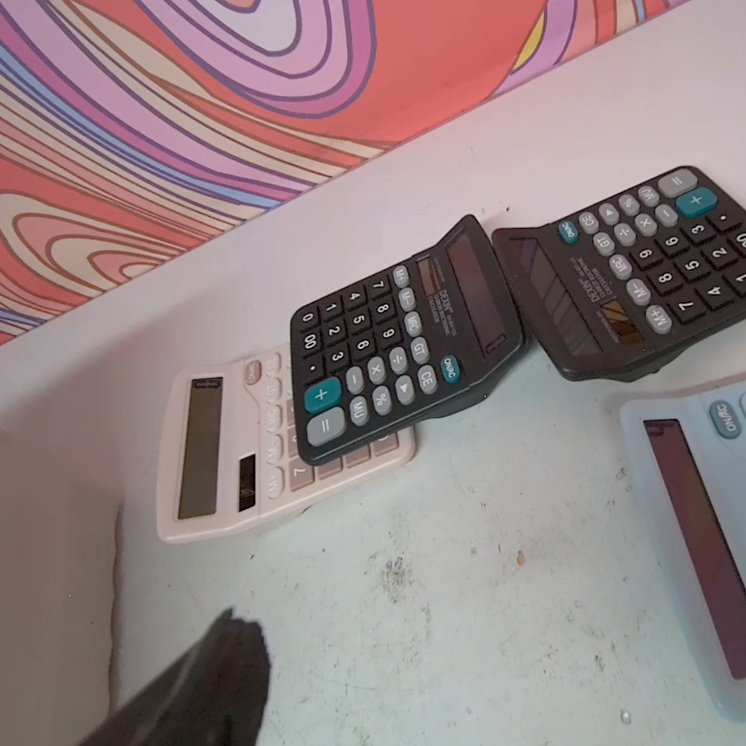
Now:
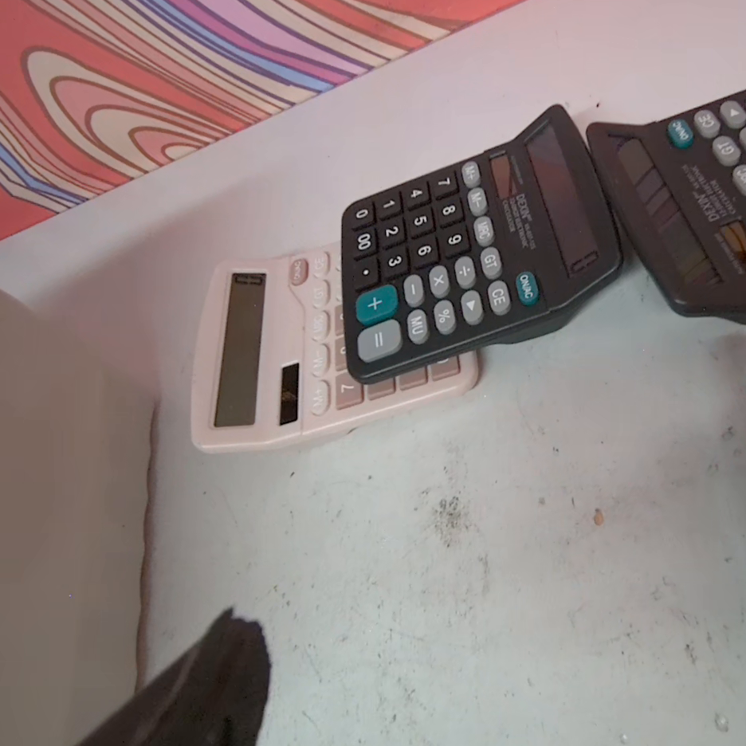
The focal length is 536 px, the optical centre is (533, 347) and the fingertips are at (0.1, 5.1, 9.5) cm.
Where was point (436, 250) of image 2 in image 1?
[373, 343]
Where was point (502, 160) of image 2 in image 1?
[427, 263]
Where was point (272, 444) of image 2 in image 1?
[233, 529]
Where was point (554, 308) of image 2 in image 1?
[473, 383]
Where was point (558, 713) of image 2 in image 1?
[493, 734]
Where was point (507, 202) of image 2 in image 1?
[432, 297]
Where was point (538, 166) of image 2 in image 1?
[456, 266]
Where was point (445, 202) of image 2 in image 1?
[379, 301]
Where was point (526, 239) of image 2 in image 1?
[449, 328]
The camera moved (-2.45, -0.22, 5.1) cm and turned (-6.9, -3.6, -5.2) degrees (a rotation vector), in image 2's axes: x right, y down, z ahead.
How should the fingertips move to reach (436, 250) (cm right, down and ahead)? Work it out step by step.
In image 1: (373, 343)
Lens distortion: small
Corrected for the turn = (373, 343) rotated by (6.9, 3.6, 5.2) degrees = (412, 266)
Shift in x = 412 - 436 = -24 px
Pixels from centre = 412 - 533 = -121 px
Depth = (focal length × move right - pixels from centre × move ahead) / shift = (536 × (-2.45) - (-121) × 5.1) / (-24) = (-1313.2 - (-617.1)) / (-24) = -696.1 / (-24) = 29.0 cm
Right of the camera ≈ -5.2 cm
Down from the camera ≈ -4.8 cm
From the fingertips = (right, down, depth) - fingertips = (-5.2, -4.8, 29.0) - (0.1, 5.1, 9.5) = (-5.3, -9.9, 19.5) cm
Between the fingers? no
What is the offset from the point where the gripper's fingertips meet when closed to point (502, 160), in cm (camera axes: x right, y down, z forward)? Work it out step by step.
In image 1: (427, 263)
Lens distortion: small
Corrected for the turn = (427, 263) rotated by (6.9, 3.6, 5.2) degrees = (470, 189)
Shift in x = 470 - 502 = -32 px
Pixels from centre = 470 - 533 = -63 px
Depth = (focal length × move right - pixels from centre × move ahead) / shift = (536 × (-2.45) - (-63) × 5.1) / (-32) = (-1313.2 - (-321.3)) / (-32) = -991.9 / (-32) = 31.0 cm
Right of the camera ≈ -1.8 cm
Down from the camera ≈ -10.0 cm
From the fingertips = (right, down, depth) - fingertips = (-1.8, -10.0, 31.0) - (0.1, 5.1, 9.5) = (-1.9, -15.1, 21.5) cm
Between the fingers? no
